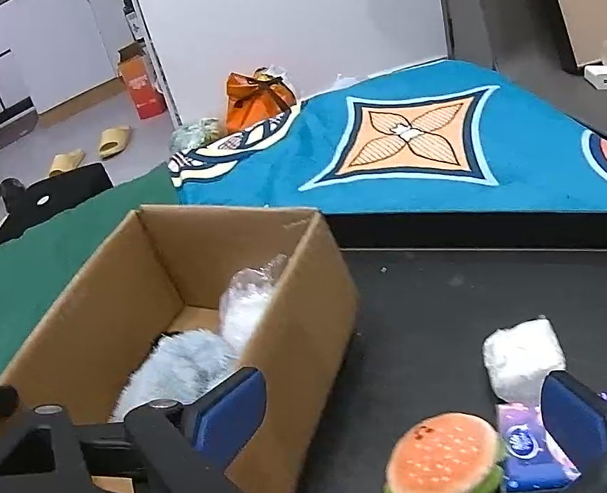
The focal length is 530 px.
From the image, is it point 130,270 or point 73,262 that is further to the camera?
point 73,262

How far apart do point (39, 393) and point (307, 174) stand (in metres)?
0.344

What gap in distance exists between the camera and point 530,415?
0.796 feet

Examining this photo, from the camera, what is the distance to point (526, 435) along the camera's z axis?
0.235m

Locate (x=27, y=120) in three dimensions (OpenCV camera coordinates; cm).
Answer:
(-168.6, -73.1, 278.7)

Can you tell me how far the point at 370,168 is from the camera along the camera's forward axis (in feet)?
1.698

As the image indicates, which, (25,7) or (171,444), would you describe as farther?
(25,7)

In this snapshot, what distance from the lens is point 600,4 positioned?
0.620 metres

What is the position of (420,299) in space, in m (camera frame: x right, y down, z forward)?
(0.081, 0.037, 0.358)

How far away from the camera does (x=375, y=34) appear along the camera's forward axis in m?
1.589

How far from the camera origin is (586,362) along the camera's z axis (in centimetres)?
27.4

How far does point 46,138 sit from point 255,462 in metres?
2.661

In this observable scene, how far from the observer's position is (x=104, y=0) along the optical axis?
7.534 feet

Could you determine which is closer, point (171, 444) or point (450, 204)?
point (171, 444)

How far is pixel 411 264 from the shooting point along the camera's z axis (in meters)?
0.388

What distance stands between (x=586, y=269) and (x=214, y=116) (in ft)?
4.667

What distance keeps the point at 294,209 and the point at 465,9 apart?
1.471 meters

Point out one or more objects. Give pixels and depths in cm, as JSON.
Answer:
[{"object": "burger-shaped plush", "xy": [439, 465], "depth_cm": 23.1}, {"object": "black tray", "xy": [529, 291], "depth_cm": 32.9}, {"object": "purple tissue pack", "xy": [529, 451], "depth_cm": 22.9}]
